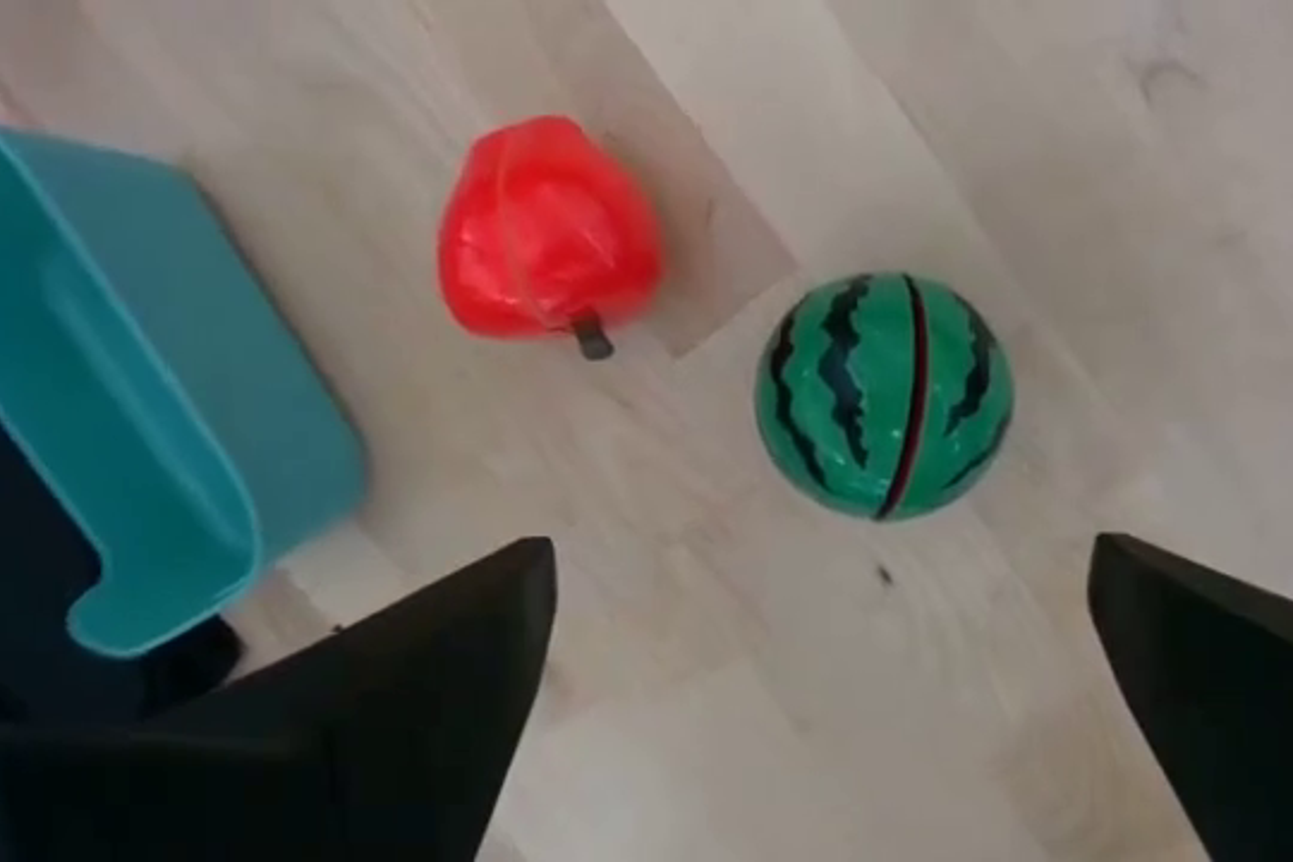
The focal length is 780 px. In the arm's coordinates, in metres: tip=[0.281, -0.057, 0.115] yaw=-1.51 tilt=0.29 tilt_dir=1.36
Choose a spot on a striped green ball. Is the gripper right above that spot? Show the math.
Striped green ball: pixel (882, 393)
Going straight down, the gripper lands at: (875, 441)
Error right in the image ≈ 0.001 m
Error up in the image ≈ 0.010 m
Image right, in the arm's axes = (cos(yaw), sin(yaw)) = (cos(-1.51), sin(-1.51)) = (0.061, -0.998)
Image up, in the arm's axes = (-sin(yaw), cos(yaw)) = (0.998, 0.061)
Move = error right × image right + error up × image up = 0.001 × (0.061, -0.998) + 0.010 × (0.998, 0.061) = (0.010, 0.000) m
Goal = tip + move = (0.281, -0.057) + (0.010, 0.000) = (0.291, -0.057) m
Distance to move = √(0.010² + 0.000²) = 0.010 m
Lined up (within 0.02 m)? 0.010 < 0.02, so yes
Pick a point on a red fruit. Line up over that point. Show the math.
Red fruit: pixel (547, 226)
Going straight down, the gripper lands at: (875, 441)
Error right in the image ≈ -0.080 m
Error up in the image ≈ 0.044 m
Image right, in the arm's axes = (cos(yaw), sin(yaw)) = (cos(-1.51), sin(-1.51)) = (0.061, -0.998)
Image up, in the arm's axes = (-sin(yaw), cos(yaw)) = (0.998, 0.061)
Move = error right × image right + error up × image up = -0.080 × (0.061, -0.998) + 0.044 × (0.998, 0.061) = (0.039, 0.083) m
Goal = tip + move = (0.281, -0.057) + (0.039, 0.083) = (0.320, 0.026) m
Distance to move = √(0.039² + 0.083²) = 0.092 m
Lined up to begin with (within 0.02 m)? 0.092 ≥ 0.02, so no
